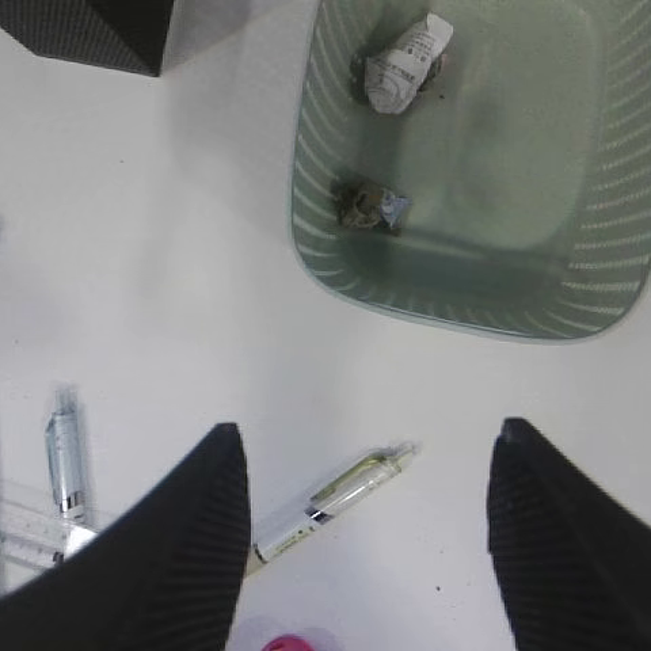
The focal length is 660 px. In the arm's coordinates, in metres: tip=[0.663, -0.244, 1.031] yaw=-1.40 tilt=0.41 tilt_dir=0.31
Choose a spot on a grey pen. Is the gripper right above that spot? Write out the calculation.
Grey pen: pixel (63, 427)
Going straight down, the gripper lands at: (383, 338)
Error right in the image ~ -0.166 m
Error up in the image ~ -0.046 m
Image right, in the arm's axes = (cos(yaw), sin(yaw)) = (cos(-1.40), sin(-1.40)) = (0.170, -0.985)
Image up, in the arm's axes = (-sin(yaw), cos(yaw)) = (0.985, 0.170)
Move = error right * image right + error up * image up = -0.166 * (0.170, -0.985) + (-0.046) * (0.985, 0.170) = (-0.074, 0.156) m
New position = tip + move = (0.663, -0.244) + (-0.074, 0.156) = (0.589, -0.088) m
Distance to move = sqrt((-0.074)**2 + 0.156**2) = 0.173 m
Lined up (within 0.02 m)? 0.173 >= 0.02, so no
